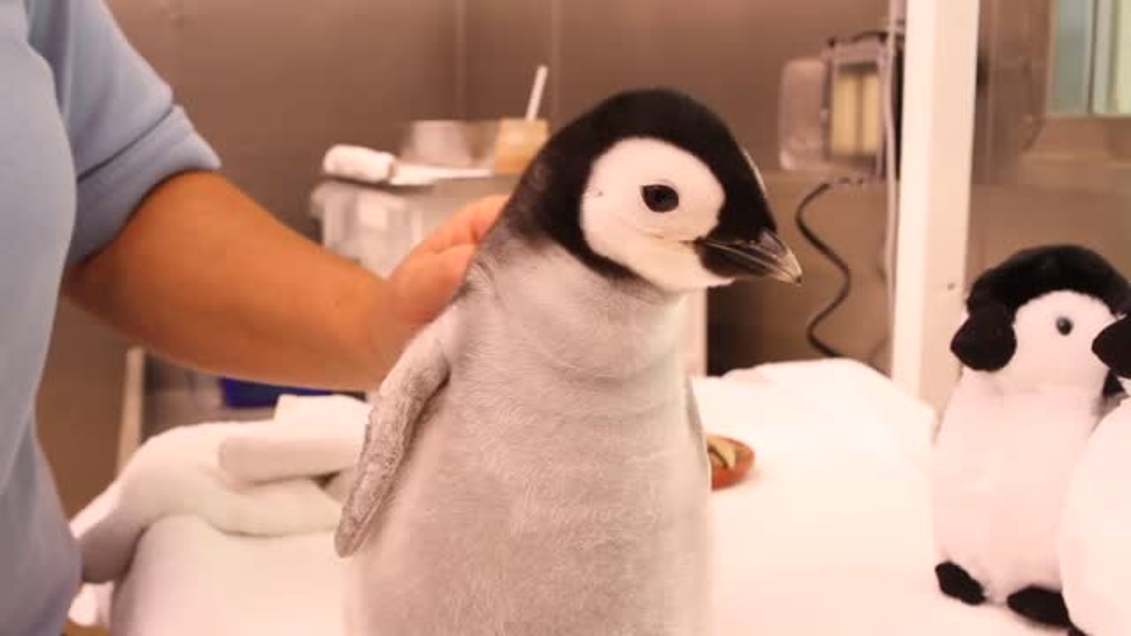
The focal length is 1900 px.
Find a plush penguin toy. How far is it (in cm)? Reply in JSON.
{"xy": [1020, 426], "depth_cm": 81.4}
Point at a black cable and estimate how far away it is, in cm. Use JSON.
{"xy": [831, 258], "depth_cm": 157.3}
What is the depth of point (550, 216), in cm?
64.3
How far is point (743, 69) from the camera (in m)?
1.710
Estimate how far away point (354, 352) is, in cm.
96.3
